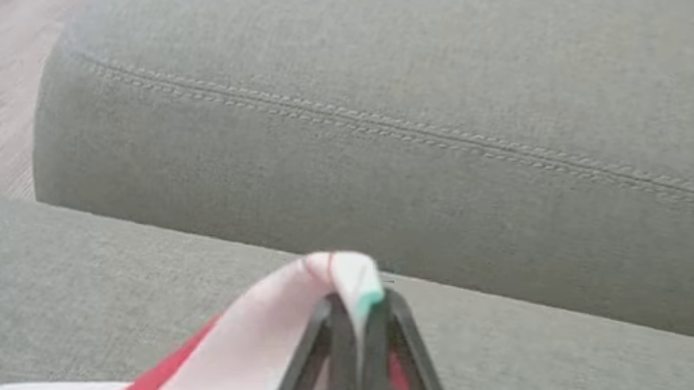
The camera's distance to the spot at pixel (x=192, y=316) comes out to two hundred eighteen millimetres.
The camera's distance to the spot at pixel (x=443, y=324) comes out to two hundred thirty-four millimetres.
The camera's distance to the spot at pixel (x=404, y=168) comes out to three hundred seventy-eight millimetres.
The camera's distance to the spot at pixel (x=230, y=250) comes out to two hundred sixty-five millimetres.
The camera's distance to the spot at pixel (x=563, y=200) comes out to three hundred sixty-five millimetres.
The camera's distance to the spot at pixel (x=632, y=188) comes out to three hundred sixty millimetres.
